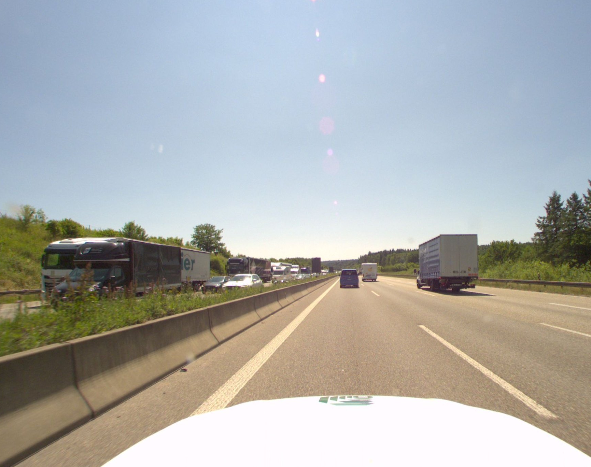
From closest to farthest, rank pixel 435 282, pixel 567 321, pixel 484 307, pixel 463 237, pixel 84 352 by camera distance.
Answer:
pixel 84 352, pixel 567 321, pixel 484 307, pixel 463 237, pixel 435 282

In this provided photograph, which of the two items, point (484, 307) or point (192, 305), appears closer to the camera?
point (192, 305)

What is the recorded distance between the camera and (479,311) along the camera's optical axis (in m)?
11.5

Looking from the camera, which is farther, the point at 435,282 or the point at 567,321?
the point at 435,282

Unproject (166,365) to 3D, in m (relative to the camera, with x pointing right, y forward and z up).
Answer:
(-1.93, 5.21, -2.01)

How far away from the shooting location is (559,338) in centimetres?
647

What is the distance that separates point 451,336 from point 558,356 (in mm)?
2278

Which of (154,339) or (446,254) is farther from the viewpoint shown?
(446,254)

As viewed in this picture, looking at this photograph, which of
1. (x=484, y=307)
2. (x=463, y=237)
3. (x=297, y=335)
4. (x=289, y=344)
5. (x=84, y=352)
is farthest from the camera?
(x=463, y=237)

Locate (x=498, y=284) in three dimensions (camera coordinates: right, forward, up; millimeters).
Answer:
(19136, 28454, -4652)

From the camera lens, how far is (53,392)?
347cm

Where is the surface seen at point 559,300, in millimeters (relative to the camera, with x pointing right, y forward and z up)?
(13430, 14811, -3296)

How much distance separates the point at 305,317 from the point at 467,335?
5528mm

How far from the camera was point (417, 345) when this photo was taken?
6.45 meters

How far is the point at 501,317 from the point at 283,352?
7972 millimetres

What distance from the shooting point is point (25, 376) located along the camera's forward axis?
3.23 metres

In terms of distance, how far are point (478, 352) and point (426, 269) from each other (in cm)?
2034

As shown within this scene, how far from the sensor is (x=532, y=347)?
19.0ft

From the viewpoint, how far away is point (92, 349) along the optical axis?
4.04m

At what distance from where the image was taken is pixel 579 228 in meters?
63.4

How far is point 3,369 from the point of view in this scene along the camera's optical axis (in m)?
3.07

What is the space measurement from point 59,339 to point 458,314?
35.3 feet

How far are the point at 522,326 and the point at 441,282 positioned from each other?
1506cm
